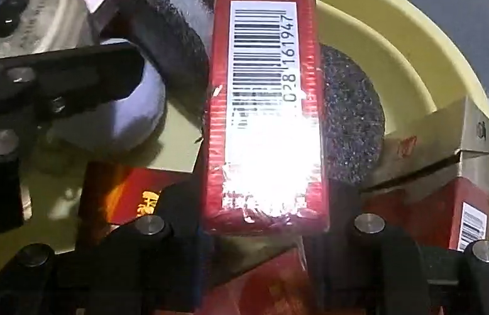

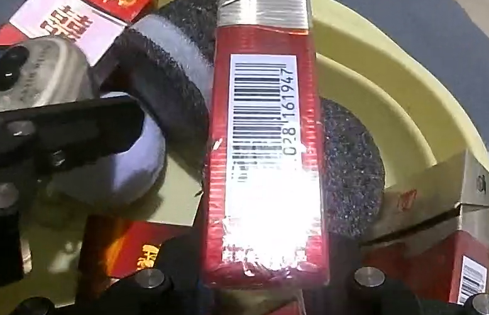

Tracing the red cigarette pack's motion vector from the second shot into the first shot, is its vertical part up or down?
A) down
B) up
B
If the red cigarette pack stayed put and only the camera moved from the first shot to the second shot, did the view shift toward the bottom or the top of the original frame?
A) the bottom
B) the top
B
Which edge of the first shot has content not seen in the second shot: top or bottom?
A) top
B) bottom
B
